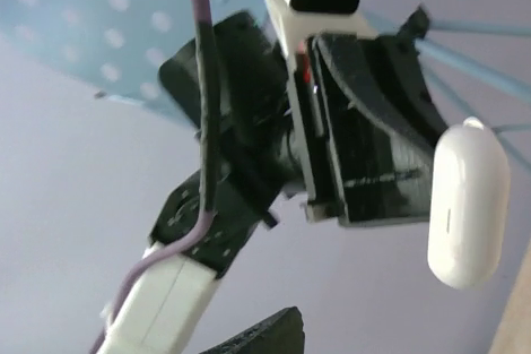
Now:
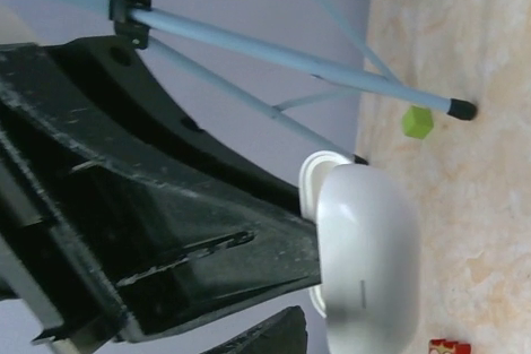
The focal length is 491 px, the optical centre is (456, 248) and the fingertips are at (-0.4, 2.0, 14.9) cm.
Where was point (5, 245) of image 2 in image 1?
[305, 145]
